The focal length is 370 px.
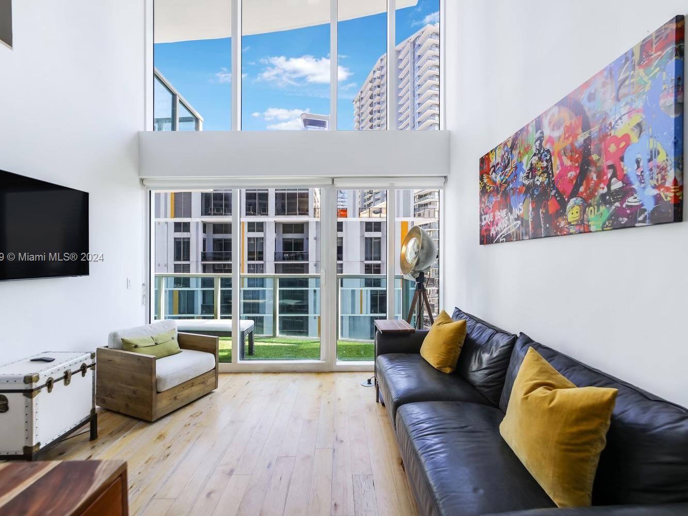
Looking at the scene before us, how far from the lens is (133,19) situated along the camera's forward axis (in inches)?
148

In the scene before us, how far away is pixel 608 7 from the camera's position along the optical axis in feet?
5.27

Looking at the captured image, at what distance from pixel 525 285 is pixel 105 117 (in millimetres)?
3736

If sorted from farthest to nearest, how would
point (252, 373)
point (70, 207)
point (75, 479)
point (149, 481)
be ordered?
point (252, 373), point (70, 207), point (149, 481), point (75, 479)

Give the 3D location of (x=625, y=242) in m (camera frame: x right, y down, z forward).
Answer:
(1.15, -0.06, 1.53)

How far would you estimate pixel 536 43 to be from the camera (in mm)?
2172

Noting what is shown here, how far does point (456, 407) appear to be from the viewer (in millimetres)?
2000

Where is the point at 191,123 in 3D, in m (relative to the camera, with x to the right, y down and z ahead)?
(-1.70, -1.49, 4.04)

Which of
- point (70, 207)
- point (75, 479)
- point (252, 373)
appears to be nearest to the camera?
point (75, 479)

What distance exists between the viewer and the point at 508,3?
2518mm

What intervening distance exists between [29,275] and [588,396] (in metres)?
3.17

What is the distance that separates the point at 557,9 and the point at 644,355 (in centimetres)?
178

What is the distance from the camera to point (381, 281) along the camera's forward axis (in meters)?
4.14

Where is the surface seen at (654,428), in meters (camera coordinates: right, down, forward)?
(0.95, 0.52, 1.15)

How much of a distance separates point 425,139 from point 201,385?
3.25 m

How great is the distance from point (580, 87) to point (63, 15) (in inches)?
142

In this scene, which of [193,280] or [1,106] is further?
[193,280]

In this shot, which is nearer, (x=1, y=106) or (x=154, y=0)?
(x=1, y=106)

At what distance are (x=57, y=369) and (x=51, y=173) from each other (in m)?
1.45

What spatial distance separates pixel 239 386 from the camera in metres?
3.60

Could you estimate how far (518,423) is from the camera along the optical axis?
147 cm

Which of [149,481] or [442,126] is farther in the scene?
[442,126]

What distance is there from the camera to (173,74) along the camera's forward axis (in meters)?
4.17
